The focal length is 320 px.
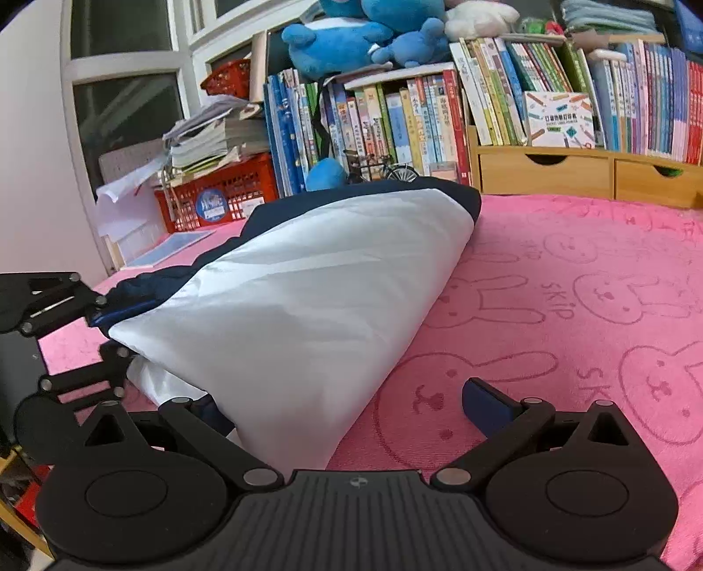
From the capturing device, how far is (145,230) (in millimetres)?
670

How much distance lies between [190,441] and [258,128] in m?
0.637

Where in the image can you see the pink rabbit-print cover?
(571, 307)

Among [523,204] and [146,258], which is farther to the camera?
[146,258]

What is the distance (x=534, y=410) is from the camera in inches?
3.16

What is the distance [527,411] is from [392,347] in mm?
89

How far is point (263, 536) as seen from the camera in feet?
0.133

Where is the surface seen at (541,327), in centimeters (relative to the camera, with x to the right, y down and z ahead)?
(11.8, 1.6, 18.9)

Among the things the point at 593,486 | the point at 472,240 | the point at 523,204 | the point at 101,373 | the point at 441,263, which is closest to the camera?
the point at 593,486

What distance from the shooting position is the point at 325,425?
0.402 feet

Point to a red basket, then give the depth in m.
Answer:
(219, 193), 0.632 m

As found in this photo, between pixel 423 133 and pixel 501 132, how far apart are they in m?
0.141

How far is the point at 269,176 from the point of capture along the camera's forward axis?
57.8 cm

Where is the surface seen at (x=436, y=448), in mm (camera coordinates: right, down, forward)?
(35, 64, 132)

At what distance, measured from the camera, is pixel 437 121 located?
493mm

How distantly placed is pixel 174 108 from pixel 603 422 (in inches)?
41.77

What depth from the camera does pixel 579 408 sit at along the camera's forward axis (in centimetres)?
12.9

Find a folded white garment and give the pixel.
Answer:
(307,286)

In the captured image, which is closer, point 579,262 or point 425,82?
point 579,262

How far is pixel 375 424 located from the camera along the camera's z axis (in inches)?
5.86
